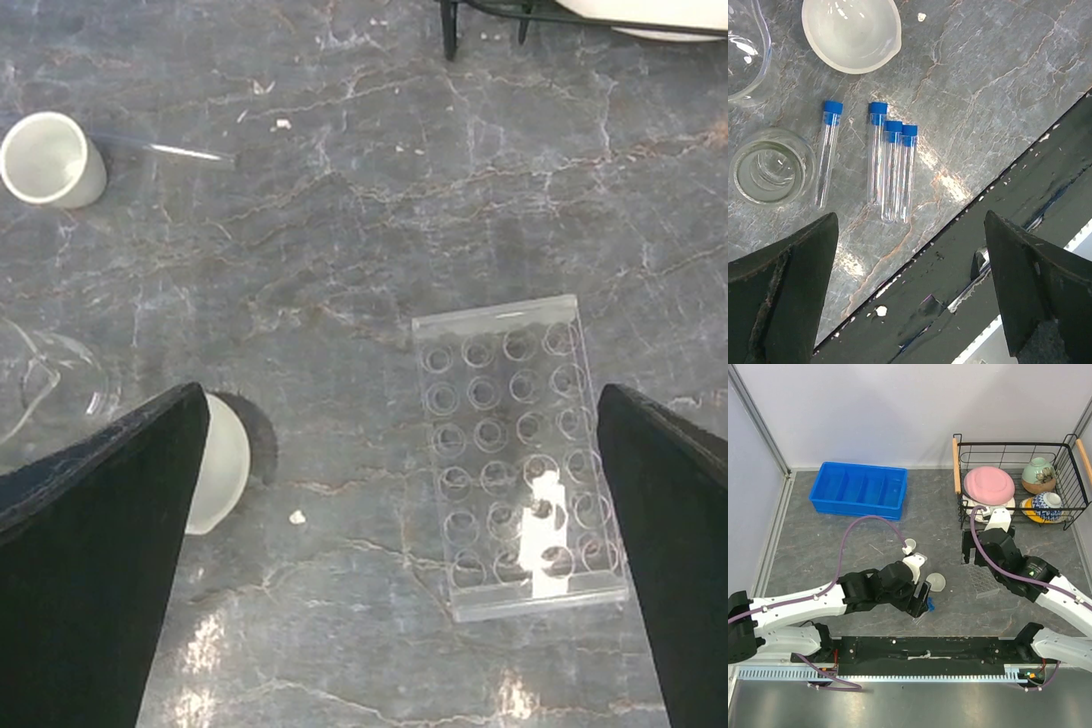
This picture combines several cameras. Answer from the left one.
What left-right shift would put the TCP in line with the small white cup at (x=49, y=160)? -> Left by 7.0 in
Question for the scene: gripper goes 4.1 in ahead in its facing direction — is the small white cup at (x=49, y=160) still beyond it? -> Yes
